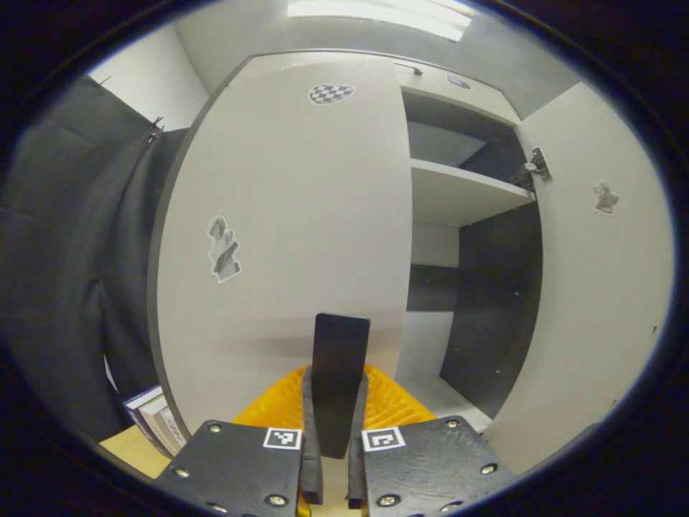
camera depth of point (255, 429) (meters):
0.061
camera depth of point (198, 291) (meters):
0.202
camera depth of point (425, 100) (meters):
0.278
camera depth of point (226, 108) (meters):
0.238
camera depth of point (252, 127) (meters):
0.226
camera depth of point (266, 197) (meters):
0.212
